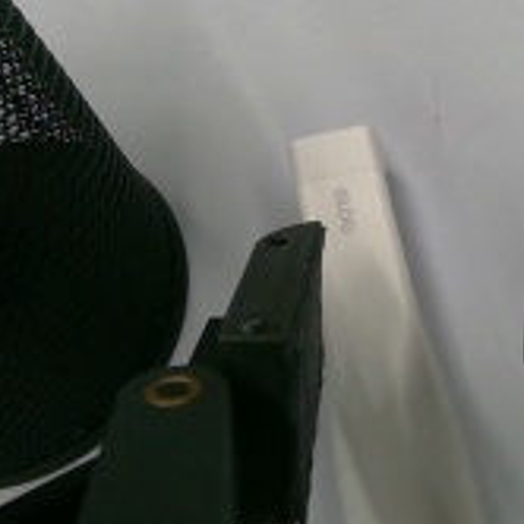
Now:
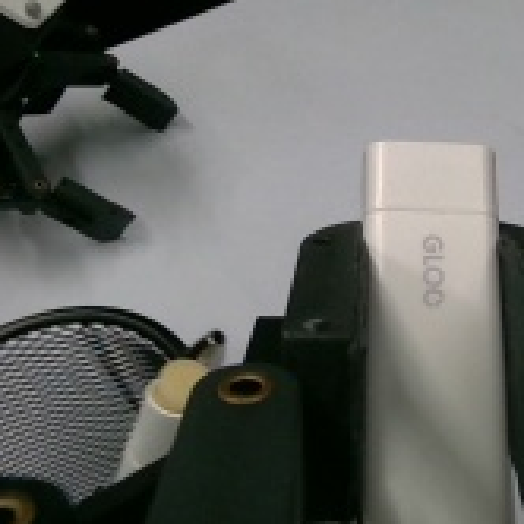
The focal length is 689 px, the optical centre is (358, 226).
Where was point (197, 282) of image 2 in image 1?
out of view
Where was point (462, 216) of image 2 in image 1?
moved
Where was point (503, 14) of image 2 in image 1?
out of view
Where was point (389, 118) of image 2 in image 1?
out of view
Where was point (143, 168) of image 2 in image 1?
out of view
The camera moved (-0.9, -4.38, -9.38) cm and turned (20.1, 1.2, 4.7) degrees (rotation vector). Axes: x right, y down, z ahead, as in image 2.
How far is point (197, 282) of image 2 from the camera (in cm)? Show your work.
In image 1: out of view, so can't triangulate
Estimated depth ~ 33.1 cm
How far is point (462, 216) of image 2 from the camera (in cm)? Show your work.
In image 1: it moved, so can't triangulate
Estimated depth ~ 10.9 cm
